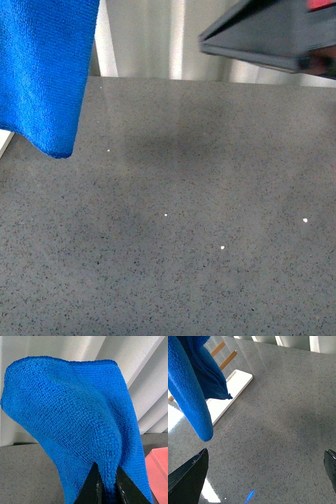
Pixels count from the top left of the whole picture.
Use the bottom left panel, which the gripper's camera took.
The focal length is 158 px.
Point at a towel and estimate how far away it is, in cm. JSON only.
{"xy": [77, 423], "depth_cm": 9.6}
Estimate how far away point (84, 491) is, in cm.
7.0
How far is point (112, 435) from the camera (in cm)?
8.6
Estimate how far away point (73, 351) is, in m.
0.32
